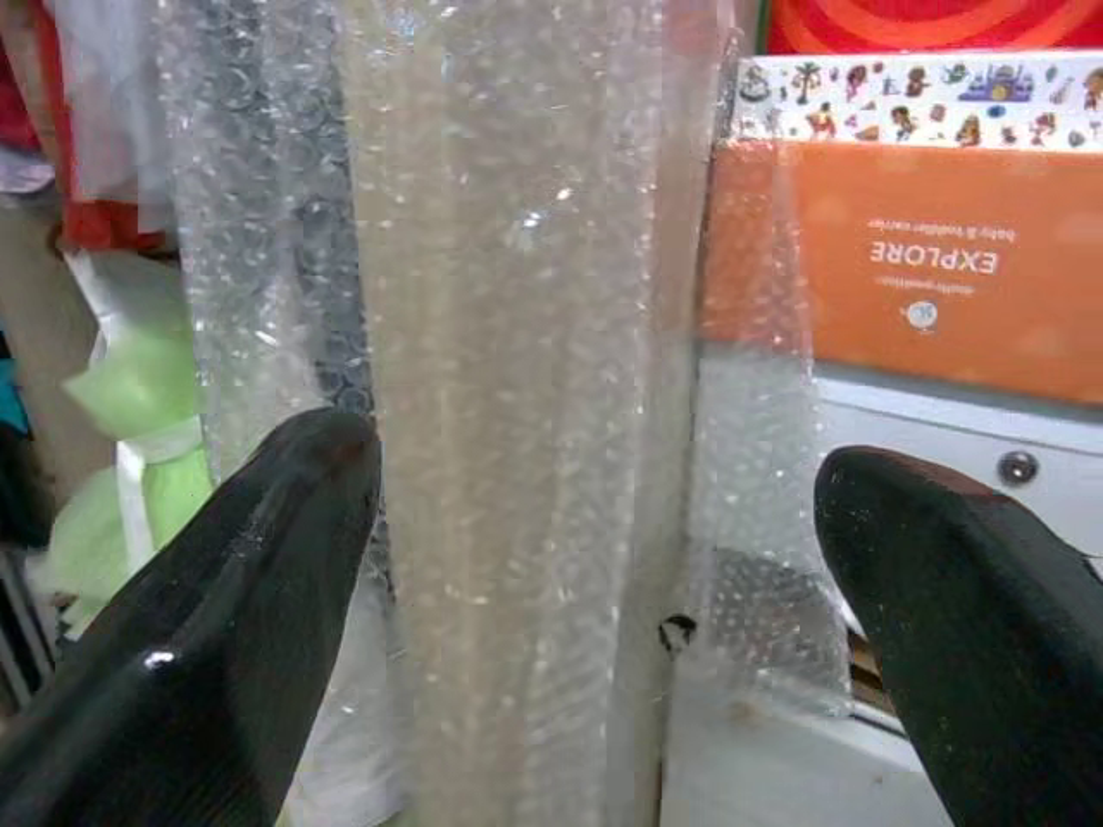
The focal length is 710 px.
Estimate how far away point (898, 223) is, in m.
0.414
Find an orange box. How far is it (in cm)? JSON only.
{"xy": [952, 262], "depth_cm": 40.8}
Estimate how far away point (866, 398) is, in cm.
45.8
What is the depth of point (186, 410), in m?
0.698
